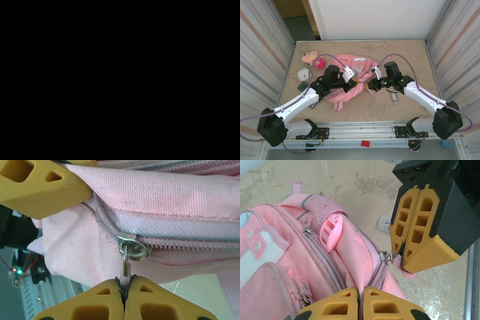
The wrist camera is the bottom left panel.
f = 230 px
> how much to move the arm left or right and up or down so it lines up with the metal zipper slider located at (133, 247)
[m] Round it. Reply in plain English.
Shift it 0.00 m right and 0.02 m up.
